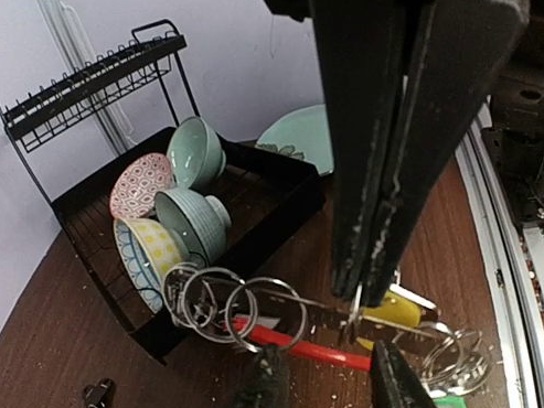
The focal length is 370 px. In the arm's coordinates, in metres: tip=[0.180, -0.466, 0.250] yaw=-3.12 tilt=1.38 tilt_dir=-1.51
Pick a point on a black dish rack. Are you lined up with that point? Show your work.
Black dish rack: at (269, 192)
Where the gripper would land, going straight down: below the image
Gap right in the image ≈ -0.140 m
Gap up in the image ≈ 0.362 m
Image right, in the arm's axes = (cos(yaw), sin(yaw)) = (cos(-3.12), sin(-3.12)) = (-1.000, -0.022)
Image up, in the arm's axes = (-sin(yaw), cos(yaw)) = (0.022, -1.000)
Move = gap right × image right + gap up × image up = -0.140 × (-1.000, -0.022) + 0.362 × (0.022, -1.000) = (0.148, -0.359) m
Goal = tip + move = (0.180, -0.466) + (0.148, -0.359) = (0.328, -0.825) m
Length of the move = √(0.148² + (-0.359)²) = 0.388 m
Lined up (within 0.02 m)? 0.388 ≥ 0.02, so no
